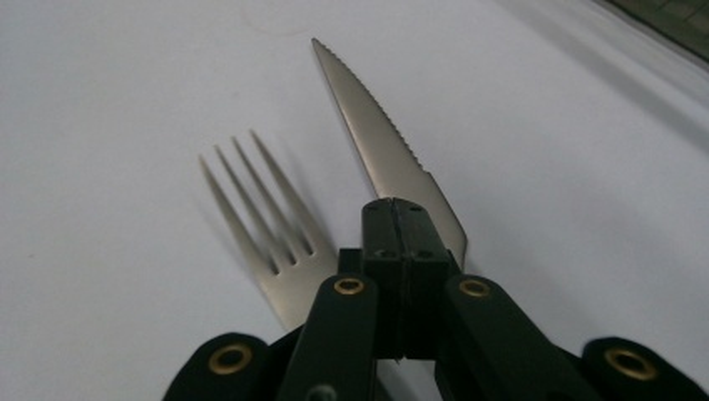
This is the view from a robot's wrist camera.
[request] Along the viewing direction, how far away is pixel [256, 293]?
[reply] 10.6 cm
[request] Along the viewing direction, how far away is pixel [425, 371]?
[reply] 9.1 cm
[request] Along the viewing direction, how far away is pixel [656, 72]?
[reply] 13.2 cm
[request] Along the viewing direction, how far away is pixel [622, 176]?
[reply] 11.6 cm
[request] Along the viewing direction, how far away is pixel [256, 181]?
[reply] 12.2 cm
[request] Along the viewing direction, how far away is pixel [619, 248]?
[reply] 10.7 cm
